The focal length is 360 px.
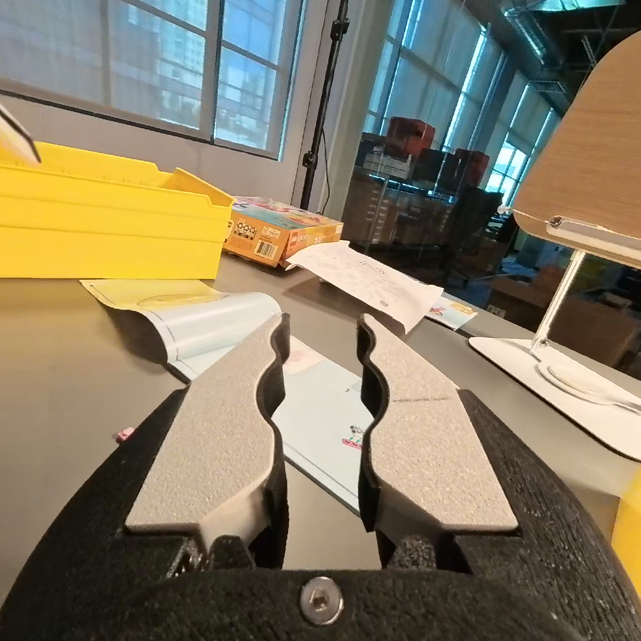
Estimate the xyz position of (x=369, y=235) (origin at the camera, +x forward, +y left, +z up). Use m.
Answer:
(3.998, -0.544, 0.887)

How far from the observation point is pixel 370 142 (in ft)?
12.83

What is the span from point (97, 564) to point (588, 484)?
0.33 meters

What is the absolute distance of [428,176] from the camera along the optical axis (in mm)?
4340

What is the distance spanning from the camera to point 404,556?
2.16 inches

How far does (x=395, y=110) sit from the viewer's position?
4402 mm

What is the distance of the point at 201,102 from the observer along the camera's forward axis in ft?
10.10

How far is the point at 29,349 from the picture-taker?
262 millimetres

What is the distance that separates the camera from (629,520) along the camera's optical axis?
205 mm

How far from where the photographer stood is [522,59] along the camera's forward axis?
196.33 inches

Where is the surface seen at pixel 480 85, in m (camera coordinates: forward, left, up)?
(5.170, -2.187, 3.145)

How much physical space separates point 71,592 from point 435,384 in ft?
0.28

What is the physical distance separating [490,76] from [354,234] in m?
3.24

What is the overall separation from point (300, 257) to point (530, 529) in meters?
0.46

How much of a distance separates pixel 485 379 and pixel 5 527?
39.5 cm

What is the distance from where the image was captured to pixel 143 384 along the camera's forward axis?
25.4 centimetres

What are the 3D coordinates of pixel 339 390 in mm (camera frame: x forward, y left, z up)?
(300, -17, -61)

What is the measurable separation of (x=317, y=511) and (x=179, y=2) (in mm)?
3565
